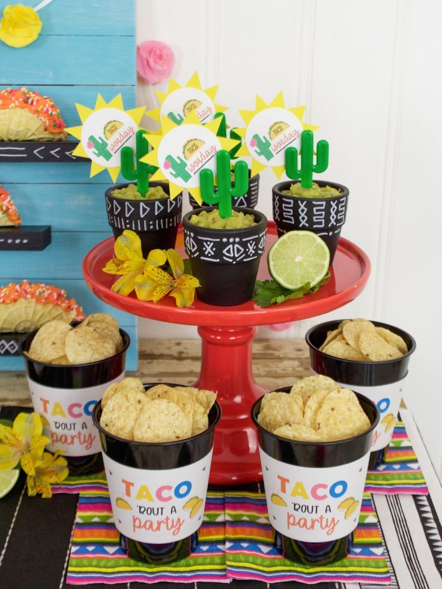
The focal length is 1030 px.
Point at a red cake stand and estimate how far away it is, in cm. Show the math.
Position in the image: (234, 344)
Edges: (196, 382), (359, 248)
Size in pixels = sqrt((359 - 196)^2 + (382 - 248)^2) = 211 px
True size: about 19.5 cm
Depth = focal length * true size / size in pixels = 1030 * 19.5 / 211 = 95.2 cm
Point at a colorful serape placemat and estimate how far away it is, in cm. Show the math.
Position in the image: (277, 568)
Edges: (226, 537), (386, 562)
Size in pixels = sqrt((386 - 226)^2 + (562 - 537)^2) = 162 px
True size: about 13.1 cm
Depth = focal length * true size / size in pixels = 1030 * 13.1 / 162 = 83.3 cm
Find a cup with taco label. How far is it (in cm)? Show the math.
Position in the image: (314, 465)
Edges: (314, 377), (314, 562)
Size in pixels = 562 - 377 = 185 px
True size: about 14.4 cm
Depth = focal length * true size / size in pixels = 1030 * 14.4 / 185 = 80.2 cm
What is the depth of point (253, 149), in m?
0.974
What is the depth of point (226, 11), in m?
1.131
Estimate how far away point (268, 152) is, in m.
0.969
